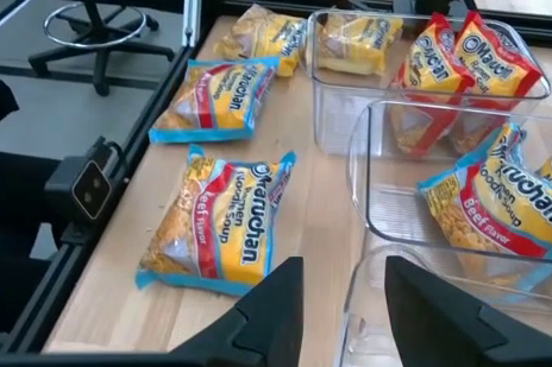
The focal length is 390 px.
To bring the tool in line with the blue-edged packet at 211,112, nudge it left.
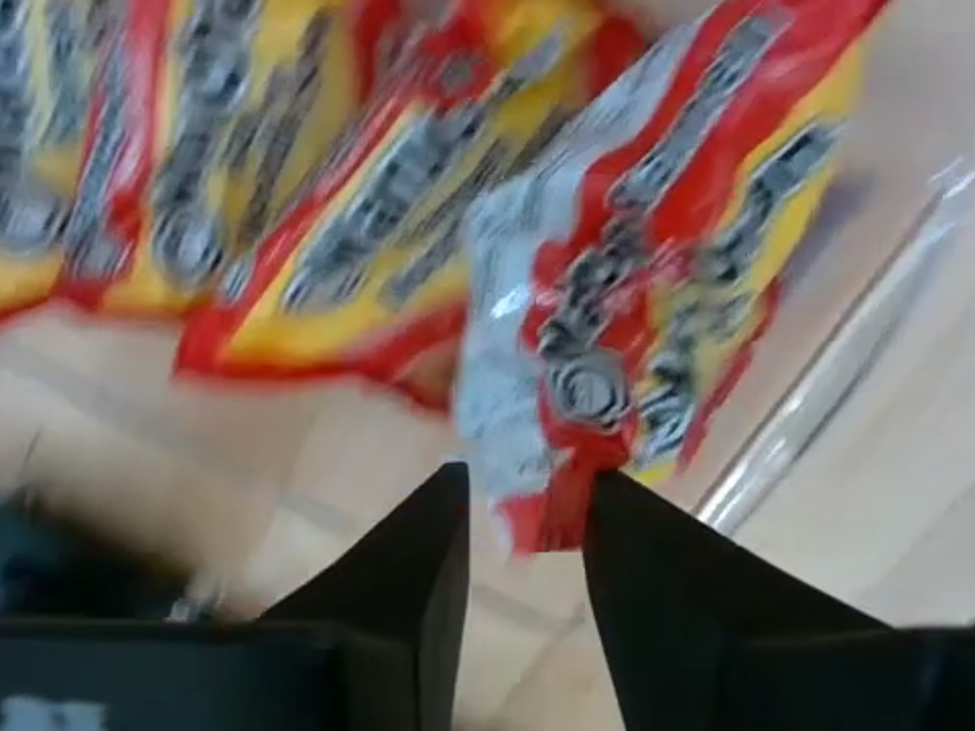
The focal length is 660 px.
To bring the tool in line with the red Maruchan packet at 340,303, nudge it left.
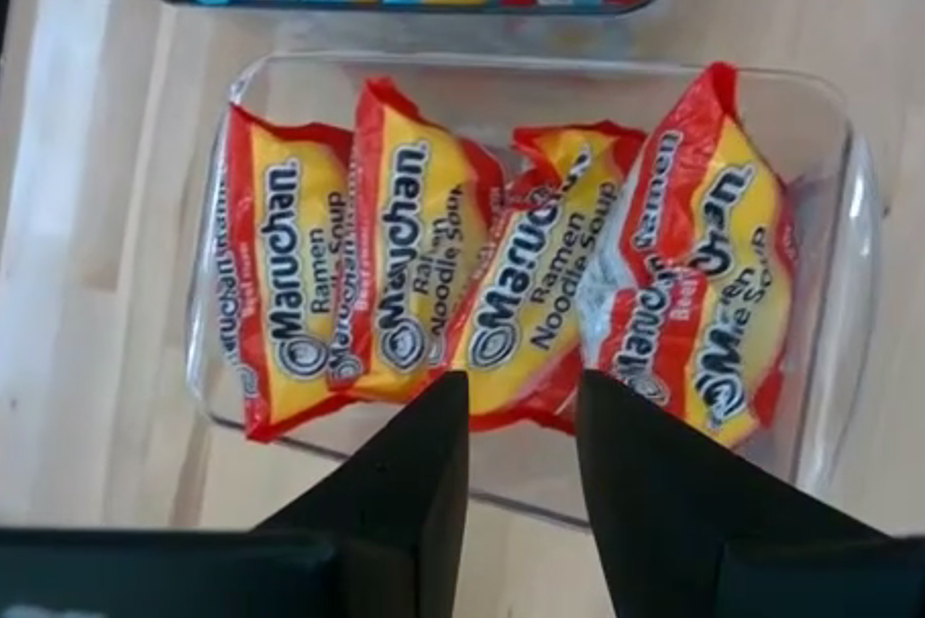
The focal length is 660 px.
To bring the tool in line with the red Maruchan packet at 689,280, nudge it right.
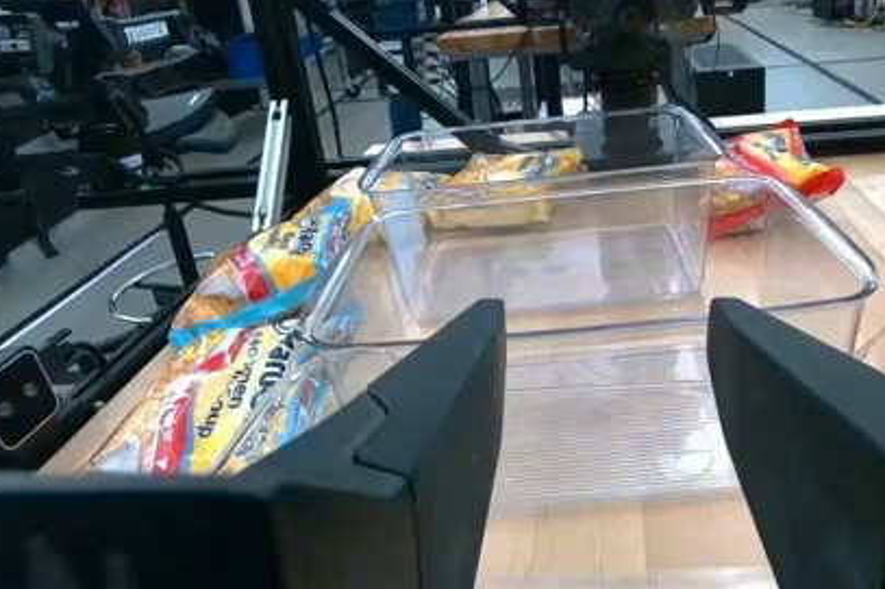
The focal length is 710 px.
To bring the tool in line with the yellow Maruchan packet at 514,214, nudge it left.
